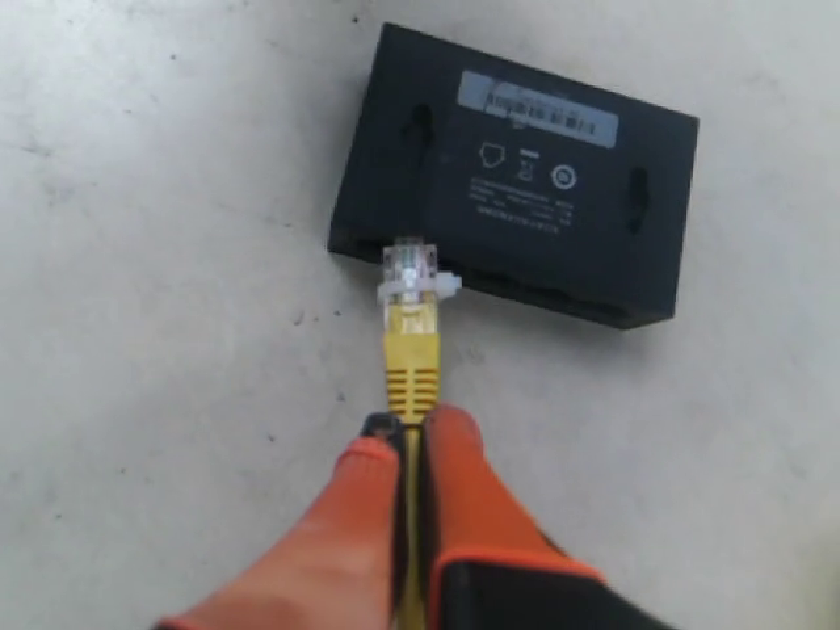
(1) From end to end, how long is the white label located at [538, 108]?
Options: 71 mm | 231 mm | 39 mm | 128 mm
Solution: 39 mm
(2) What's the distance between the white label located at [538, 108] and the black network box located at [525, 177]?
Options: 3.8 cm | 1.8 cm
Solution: 1.8 cm
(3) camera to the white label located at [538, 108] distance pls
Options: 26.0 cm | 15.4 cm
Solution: 15.4 cm
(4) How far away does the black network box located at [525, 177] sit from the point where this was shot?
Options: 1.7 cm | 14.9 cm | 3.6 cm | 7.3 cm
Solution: 14.9 cm
